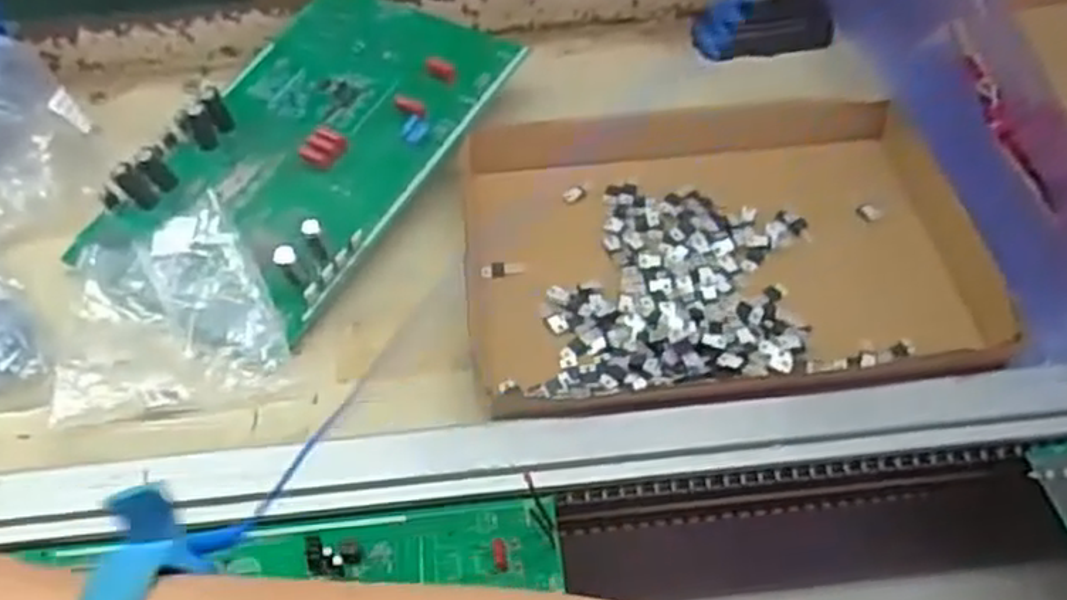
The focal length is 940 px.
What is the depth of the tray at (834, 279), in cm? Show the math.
Edges: (467, 323), (1000, 275)
Actual span ≈ 35.3 cm
Apparent span = sqrt((1000 - 467)^2 + (323 - 275)^2) = 535 px
Depth = focal length * actual span / apparent span = 940 * 35.3 / 535 = 62.0 cm
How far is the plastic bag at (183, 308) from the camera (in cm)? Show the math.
Edges: (56, 360), (290, 360)
Actual span ≈ 14.7 cm
Apparent span = 290 - 56 = 234 px
Depth = focal length * actual span / apparent span = 940 * 14.7 / 234 = 59.1 cm
